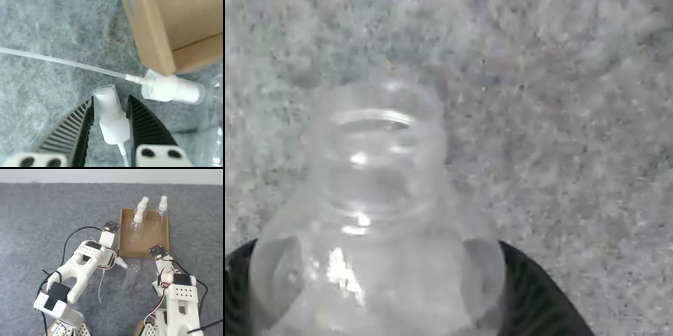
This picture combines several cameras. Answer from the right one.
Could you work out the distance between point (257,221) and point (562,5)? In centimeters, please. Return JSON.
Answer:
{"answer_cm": 9.3}
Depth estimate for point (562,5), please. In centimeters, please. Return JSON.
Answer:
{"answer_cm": 15.2}
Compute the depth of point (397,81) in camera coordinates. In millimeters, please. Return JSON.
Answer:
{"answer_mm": 149}
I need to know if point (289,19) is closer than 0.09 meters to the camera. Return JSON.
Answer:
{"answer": false}
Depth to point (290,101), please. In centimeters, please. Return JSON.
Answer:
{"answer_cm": 14.7}
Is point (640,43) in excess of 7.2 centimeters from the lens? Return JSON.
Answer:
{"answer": true}
